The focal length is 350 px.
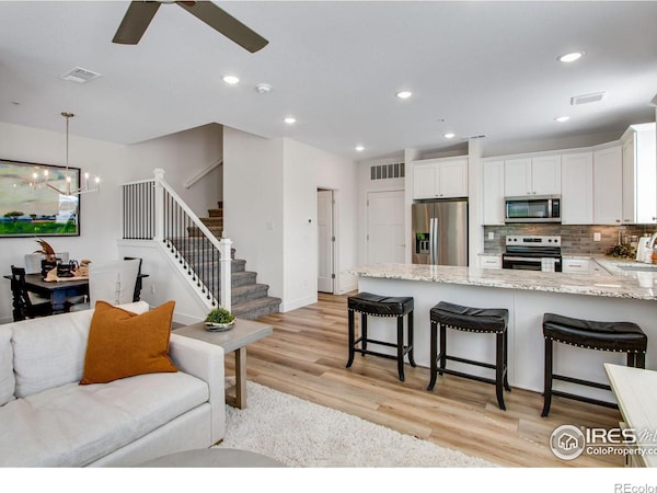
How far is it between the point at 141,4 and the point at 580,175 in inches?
215

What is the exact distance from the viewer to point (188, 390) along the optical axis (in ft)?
6.45

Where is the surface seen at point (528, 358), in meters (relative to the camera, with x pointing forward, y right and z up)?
(2.78, 1.59, -0.89)

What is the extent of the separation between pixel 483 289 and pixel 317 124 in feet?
9.82

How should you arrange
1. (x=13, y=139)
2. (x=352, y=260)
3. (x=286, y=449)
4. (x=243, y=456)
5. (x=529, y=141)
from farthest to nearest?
(x=352, y=260), (x=529, y=141), (x=13, y=139), (x=286, y=449), (x=243, y=456)

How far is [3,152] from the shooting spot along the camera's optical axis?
15.1ft

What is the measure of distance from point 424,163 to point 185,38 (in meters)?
4.37

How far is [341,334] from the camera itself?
4291 millimetres

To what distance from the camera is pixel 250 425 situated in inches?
91.0

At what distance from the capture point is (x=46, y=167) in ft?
16.2

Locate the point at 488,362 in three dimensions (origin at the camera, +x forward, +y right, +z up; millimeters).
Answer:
(2940, 1350, -972)

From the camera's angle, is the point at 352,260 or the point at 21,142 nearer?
the point at 21,142

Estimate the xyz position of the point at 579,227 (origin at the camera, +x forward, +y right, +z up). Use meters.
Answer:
(5.23, 3.78, 0.29)

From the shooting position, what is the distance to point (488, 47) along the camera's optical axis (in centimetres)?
265

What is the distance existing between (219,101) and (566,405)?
4176 mm

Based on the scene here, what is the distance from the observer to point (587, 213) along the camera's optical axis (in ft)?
15.9

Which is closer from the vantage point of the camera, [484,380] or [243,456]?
[243,456]

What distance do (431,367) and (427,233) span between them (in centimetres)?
343

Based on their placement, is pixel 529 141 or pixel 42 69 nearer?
pixel 42 69

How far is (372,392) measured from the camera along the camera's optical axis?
109 inches

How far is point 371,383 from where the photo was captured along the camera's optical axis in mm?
2934

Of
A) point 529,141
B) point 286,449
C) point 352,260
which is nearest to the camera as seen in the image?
point 286,449

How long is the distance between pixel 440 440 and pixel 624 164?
14.1 feet
